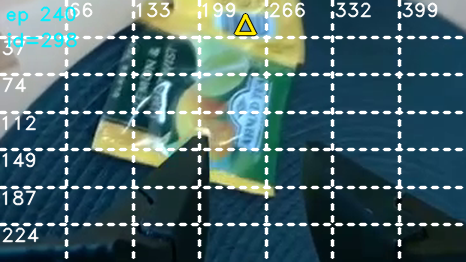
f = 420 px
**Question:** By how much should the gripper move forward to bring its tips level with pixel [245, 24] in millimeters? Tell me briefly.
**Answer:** 94 mm in the pointing direction.

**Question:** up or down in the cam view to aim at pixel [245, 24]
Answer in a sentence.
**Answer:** Move up in the image.

